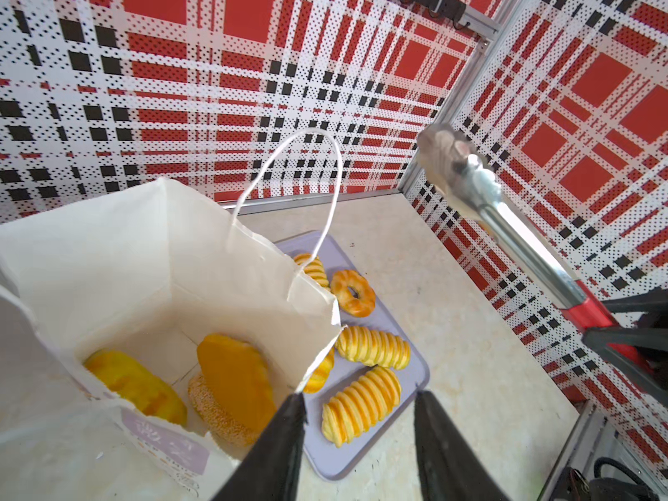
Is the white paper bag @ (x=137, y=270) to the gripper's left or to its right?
left
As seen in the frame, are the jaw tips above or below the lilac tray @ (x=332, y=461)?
above
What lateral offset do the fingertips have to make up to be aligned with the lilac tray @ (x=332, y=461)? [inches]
left by 1.4 inches
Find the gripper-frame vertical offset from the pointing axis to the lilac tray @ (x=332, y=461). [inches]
down by 13.6 inches
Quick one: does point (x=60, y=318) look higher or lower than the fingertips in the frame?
higher
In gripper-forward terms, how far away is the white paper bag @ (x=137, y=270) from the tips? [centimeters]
19.9 centimeters
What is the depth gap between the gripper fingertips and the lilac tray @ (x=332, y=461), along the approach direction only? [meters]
0.169 meters
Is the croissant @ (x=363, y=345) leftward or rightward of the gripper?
right
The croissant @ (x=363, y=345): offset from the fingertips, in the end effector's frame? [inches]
right by 0.5 inches, down by 10.4 inches and forward by 11.6 inches
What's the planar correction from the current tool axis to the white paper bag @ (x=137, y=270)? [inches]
left by 9.1 inches and down by 2.6 inches
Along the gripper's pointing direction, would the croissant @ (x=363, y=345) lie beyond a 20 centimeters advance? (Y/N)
Y
